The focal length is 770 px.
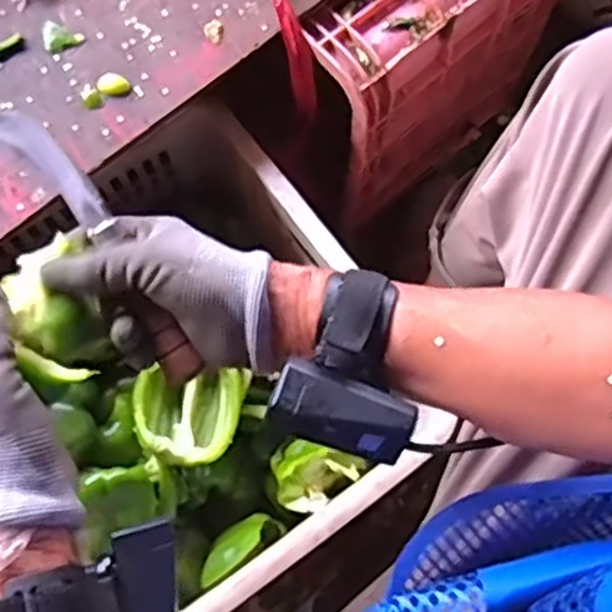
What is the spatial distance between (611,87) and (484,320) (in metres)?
0.20

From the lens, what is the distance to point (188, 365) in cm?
42.8

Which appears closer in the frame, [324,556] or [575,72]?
[575,72]

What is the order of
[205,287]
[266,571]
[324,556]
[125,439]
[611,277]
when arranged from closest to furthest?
[205,287]
[611,277]
[266,571]
[125,439]
[324,556]

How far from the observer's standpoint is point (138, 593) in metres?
0.38

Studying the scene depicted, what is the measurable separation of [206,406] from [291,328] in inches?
9.87

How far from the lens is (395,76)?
0.63 metres

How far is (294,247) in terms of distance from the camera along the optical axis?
2.231 feet

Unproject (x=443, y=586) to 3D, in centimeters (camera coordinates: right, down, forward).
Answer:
(6.4, 13.0, 37.2)

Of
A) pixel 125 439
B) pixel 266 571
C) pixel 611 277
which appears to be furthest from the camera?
pixel 125 439

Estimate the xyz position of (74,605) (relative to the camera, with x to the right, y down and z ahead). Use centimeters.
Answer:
(-10.3, 13.2, 35.2)

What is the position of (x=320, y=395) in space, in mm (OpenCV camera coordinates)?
(7, 42, 374)

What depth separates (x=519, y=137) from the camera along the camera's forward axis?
54.0cm

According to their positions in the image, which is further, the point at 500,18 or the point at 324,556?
the point at 324,556

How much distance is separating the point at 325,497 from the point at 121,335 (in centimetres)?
27.8

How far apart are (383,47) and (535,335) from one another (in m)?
0.33

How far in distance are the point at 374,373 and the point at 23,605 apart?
0.19m

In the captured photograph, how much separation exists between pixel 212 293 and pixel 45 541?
0.453ft

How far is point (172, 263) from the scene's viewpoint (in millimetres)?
396

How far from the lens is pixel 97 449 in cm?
59.8

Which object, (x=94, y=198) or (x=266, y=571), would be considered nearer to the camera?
(x=94, y=198)

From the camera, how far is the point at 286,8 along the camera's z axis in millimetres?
592

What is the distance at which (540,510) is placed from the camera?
1.421 ft
